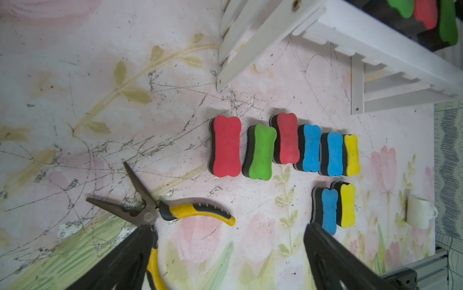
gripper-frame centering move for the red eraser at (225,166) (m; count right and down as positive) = (-0.003, 0.029)
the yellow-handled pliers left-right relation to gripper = left
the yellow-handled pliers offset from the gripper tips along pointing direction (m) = 0.057
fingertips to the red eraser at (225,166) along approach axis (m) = 0.104
